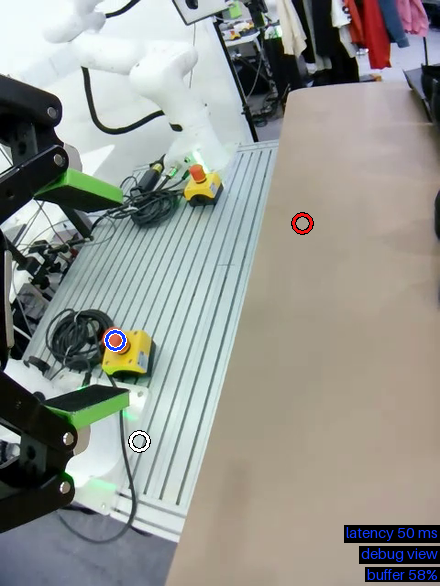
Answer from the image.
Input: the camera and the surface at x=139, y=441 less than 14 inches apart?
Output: no
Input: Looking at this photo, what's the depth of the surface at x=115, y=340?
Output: 21.6 inches
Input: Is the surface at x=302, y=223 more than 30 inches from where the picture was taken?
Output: no
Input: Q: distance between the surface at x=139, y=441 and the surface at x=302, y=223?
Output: 17.7 inches
